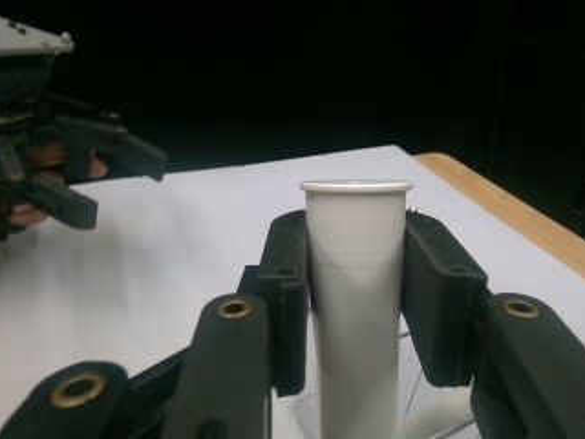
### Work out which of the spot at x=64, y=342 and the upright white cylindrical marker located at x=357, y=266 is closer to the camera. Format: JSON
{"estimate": "upright white cylindrical marker located at x=357, y=266"}

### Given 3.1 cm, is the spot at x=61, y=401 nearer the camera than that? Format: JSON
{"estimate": false}

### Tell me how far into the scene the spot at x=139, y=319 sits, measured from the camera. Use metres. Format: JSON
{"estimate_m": 0.310}

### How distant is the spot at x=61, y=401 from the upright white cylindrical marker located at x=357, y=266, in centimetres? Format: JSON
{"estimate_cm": 5.9}

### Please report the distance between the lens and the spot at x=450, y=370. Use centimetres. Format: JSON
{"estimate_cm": 7.6}

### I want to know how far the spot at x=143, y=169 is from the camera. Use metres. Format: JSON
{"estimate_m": 0.322}

